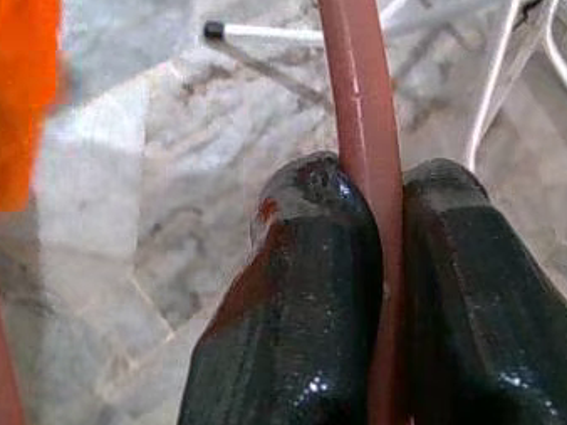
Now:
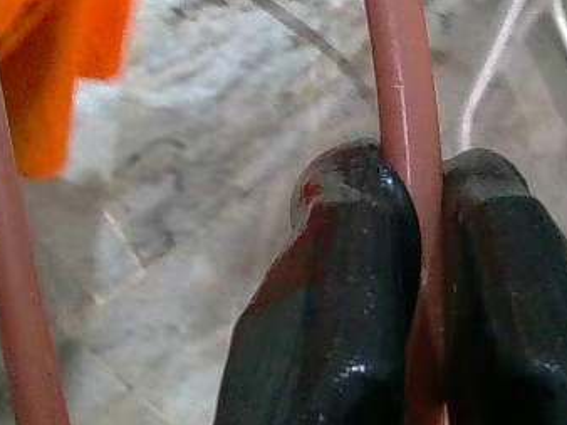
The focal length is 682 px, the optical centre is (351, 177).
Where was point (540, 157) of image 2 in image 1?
[552, 188]
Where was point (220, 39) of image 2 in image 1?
[229, 109]
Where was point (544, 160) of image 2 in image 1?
[555, 191]
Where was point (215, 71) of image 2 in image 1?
[226, 139]
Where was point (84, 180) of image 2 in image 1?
[111, 251]
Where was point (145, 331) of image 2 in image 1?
[179, 391]
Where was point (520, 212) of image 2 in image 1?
on the gripper
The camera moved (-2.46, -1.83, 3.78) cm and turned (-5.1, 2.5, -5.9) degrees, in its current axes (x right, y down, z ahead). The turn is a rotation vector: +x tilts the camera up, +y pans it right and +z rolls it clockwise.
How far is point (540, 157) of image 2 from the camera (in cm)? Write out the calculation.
Match in image 1: (552, 188)
Lens distortion: small
Without the rotation = (552, 188) rotated by (5.1, -2.5, 5.9) degrees = (521, 146)
Parallax in x = 521 − 540 = -19 px
Pixels from centre = 521 − 351 = 170 px
Depth = (focal length × move right − pixels from centre × move ahead) / parallax = (682 × (-2.46) − 170 × 3.78) / (-19) = (-1677.72 − 642.6) / (-19) = -2320.32 / (-19) = 122.1 cm
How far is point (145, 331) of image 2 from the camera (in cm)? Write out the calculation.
Match in image 1: (179, 391)
Lens distortion: small
Without the rotation = (179, 391) rotated by (5.1, -2.5, 5.9) degrees = (133, 308)
Parallax in y = 308 − 331 = -23 px
Pixels from centre = 308 − 177 = 131 px
Depth = (focal length × move down − pixels from centre × move ahead) / parallax = (682 × (-1.83) − 131 × 3.78) / (-23) = (-1248.06 − 495.18) / (-23) = -1743.24 / (-23) = 75.8 cm
